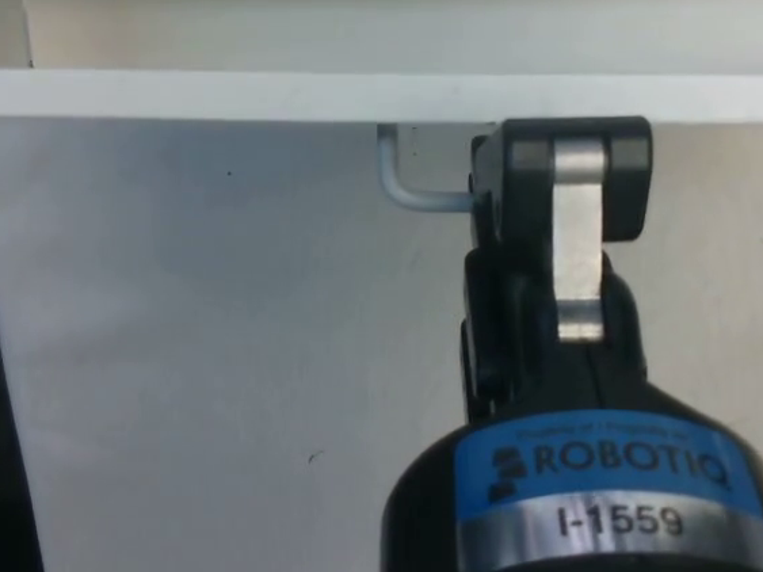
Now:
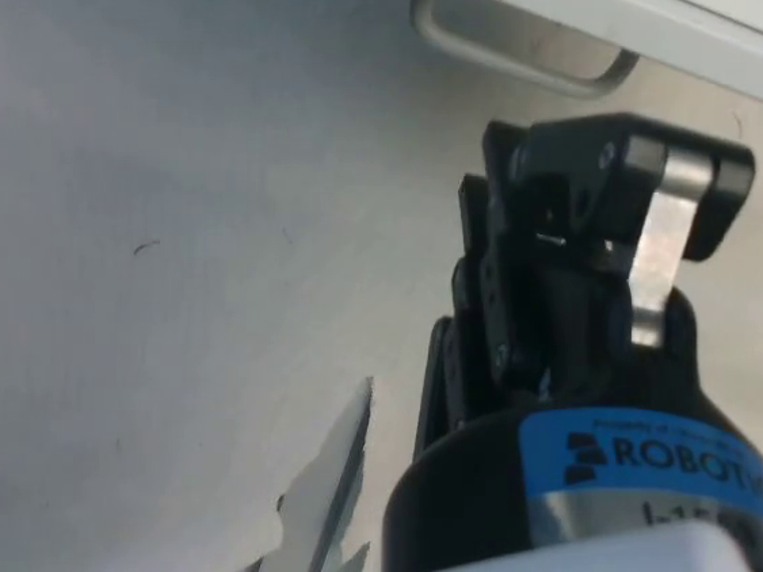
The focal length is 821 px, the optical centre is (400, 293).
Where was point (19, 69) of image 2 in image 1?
[199, 361]
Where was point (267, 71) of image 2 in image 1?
[362, 314]
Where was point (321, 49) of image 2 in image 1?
[397, 288]
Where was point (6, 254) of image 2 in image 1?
[224, 482]
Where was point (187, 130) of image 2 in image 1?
[319, 369]
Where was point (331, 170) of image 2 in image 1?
[430, 369]
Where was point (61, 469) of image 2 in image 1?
out of view
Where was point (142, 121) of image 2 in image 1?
[287, 371]
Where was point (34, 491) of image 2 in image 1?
out of view
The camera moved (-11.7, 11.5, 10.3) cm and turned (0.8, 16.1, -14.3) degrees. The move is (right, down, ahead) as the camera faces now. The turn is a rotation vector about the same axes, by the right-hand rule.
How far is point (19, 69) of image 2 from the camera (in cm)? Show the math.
Same point in image 1: (199, 361)
Lens distortion: small
With the camera's turn undone = (199, 361) rotated by (-0.8, -16.1, 14.3) degrees = (-83, 292)
Parallax in y = 292 - 69 = 223 px
Pixels from centre = 292 - 293 = -1 px
Depth = (focal length · move down - pixels from centre · move ahead) / parallax = (821 · 11.5 - (-1) · 10.3) / 223 = (9441.5 - (-10.3)) / 223 = 9451.8 / 223 = 42.4 cm
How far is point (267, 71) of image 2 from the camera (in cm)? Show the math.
Same point in image 1: (362, 314)
Lens distortion: small
With the camera's turn undone = (362, 314) rotated by (-0.8, -16.1, 14.3) degrees = (118, 286)
Parallax in y = 286 - 71 = 215 px
Pixels from centre = 286 - 293 = -7 px
Depth = (focal length · move down - pixels from centre · move ahead) / parallax = (821 · 11.5 - (-7) · 10.3) / 215 = (9441.5 - (-72.1)) / 215 = 9513.6 / 215 = 44.2 cm
